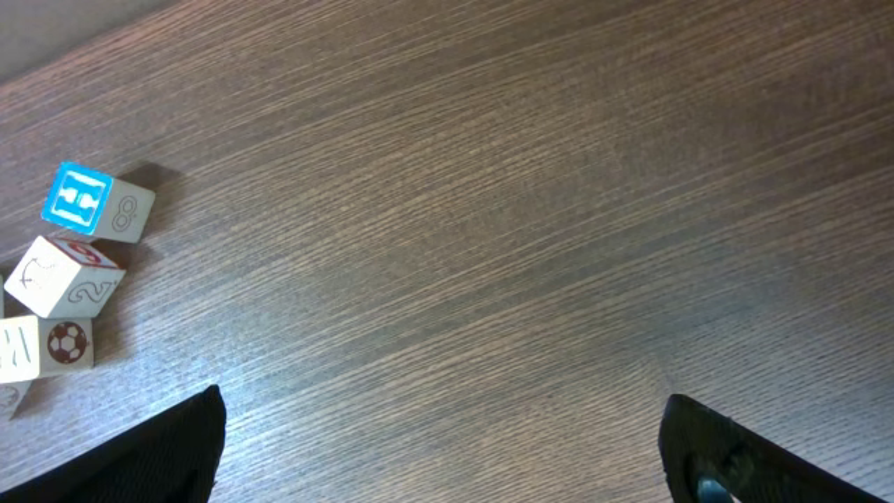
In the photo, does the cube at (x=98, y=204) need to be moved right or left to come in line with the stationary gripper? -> right
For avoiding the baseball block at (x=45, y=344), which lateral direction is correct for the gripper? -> right
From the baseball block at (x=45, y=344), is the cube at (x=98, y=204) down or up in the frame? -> up
